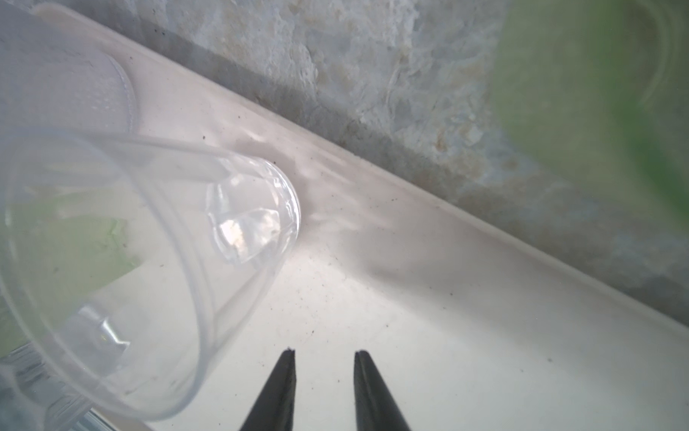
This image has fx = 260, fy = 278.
Please compute the straight-line distance between the spot at (339, 340) and the spot at (360, 389). In centimeters, please. Use a full sentence. Answer: The Euclidean distance from the spot at (339, 340) to the spot at (360, 389) measures 5.8 centimetres.
Depth to the spot at (616, 4), please. In centimeters, please. Use a full sentence. Answer: The picture puts the spot at (616, 4) at a depth of 8.9 centimetres.
Report the point-to-point distance between the spot at (226, 148) and the spot at (574, 367). In centimeters, please. Use a full sentence. Answer: Going straight from the spot at (226, 148) to the spot at (574, 367) covers 18.1 centimetres.
I want to know how far the spot at (216, 98) is from the spot at (616, 4). In centimeters, please. Use a full sentence. Answer: A string stretched from the spot at (216, 98) to the spot at (616, 4) would measure 15.0 centimetres.
Depth reading at the spot at (339, 340)? In centimeters, please. Use a full sentence. Answer: The range from the camera to the spot at (339, 340) is 13.9 centimetres.
Okay, the spot at (360, 389) versus the spot at (216, 98): which one's closer to the camera? Use a full sentence. Answer: Checking the spot at (360, 389) against the spot at (216, 98), the one with less depth is the spot at (360, 389).
